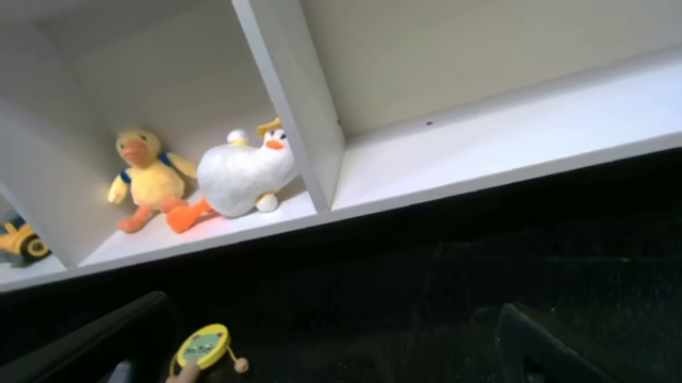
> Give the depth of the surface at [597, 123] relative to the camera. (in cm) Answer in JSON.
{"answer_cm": 32.0}
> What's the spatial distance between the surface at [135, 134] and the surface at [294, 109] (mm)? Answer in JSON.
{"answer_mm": 284}
